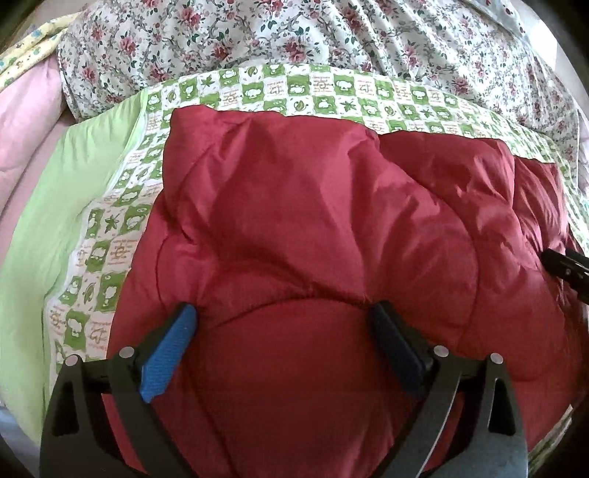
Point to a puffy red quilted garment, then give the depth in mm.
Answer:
[313, 228], 95 mm

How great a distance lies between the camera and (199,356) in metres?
0.086

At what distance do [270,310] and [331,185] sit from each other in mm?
62

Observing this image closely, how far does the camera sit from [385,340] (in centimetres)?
8.0

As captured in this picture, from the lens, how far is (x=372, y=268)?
9.5 centimetres

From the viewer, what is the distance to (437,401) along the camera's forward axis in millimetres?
39

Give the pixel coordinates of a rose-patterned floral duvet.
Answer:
(331, 40)

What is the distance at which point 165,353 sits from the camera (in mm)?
70

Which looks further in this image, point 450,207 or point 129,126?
point 129,126

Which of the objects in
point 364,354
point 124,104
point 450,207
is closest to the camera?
point 364,354

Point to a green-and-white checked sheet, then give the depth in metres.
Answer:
[122, 228], 0.223 metres

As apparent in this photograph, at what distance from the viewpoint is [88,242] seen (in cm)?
21.3

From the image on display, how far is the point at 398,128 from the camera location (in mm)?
306

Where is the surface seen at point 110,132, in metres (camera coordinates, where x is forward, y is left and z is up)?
(0.340, 0.373, 0.232)

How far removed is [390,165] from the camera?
11.7 centimetres

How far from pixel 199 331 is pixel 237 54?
42.5cm

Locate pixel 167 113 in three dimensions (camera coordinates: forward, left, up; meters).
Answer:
(0.342, 0.222, 0.243)

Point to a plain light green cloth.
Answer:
(70, 205)

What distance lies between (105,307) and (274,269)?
20.1 centimetres

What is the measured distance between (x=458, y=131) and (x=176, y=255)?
0.462 metres

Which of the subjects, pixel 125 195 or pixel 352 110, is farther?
pixel 352 110
